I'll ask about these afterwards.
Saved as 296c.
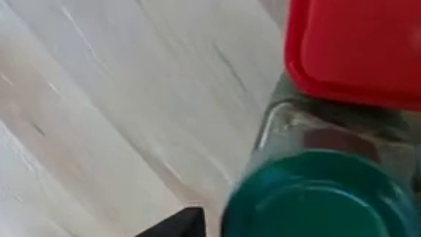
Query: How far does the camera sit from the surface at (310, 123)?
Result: 11.0 cm or so.
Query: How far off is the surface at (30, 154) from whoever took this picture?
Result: Somewhere near 24.2 cm.
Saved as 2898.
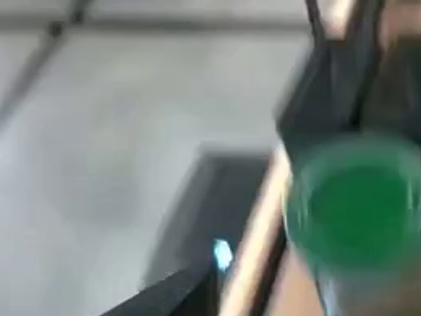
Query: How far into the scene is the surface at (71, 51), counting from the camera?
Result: Roughly 207.3 cm.
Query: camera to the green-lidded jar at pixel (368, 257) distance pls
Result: It's roughly 12.5 cm from the lens.
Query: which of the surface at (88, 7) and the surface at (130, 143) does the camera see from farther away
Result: The surface at (88, 7) is the farther one.
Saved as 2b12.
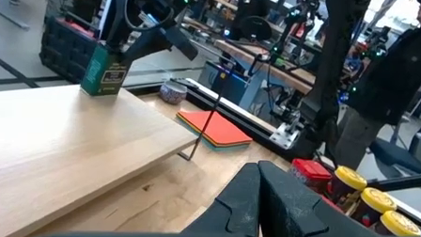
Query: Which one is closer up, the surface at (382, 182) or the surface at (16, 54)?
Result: The closer one is the surface at (382, 182).
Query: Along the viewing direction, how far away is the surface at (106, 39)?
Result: The surface at (106, 39) sits about 47.0 cm away.
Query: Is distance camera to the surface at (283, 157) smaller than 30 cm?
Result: no
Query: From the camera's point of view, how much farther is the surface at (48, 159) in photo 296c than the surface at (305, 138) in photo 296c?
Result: Something like 13.9 cm.
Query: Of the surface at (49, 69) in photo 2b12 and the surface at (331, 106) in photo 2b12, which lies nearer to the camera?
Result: The surface at (331, 106) in photo 2b12 is nearer the lens.
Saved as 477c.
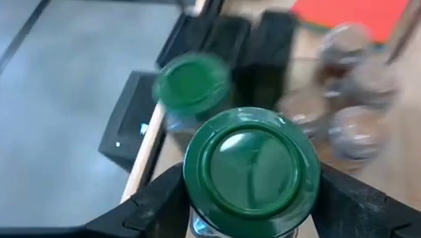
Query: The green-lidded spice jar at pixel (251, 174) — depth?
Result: Maybe 8.5 cm.
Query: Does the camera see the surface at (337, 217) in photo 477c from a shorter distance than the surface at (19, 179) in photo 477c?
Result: yes
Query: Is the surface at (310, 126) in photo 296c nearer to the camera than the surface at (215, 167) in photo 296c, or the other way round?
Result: Closer: the surface at (310, 126) in photo 296c
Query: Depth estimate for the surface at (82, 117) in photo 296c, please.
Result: It's roughly 23.0 cm from the lens.
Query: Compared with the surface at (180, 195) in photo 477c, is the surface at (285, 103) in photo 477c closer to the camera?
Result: no
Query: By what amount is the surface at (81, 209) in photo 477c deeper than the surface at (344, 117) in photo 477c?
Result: by 95.8 cm
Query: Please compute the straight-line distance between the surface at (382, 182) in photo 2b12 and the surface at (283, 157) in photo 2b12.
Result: 21.8 cm
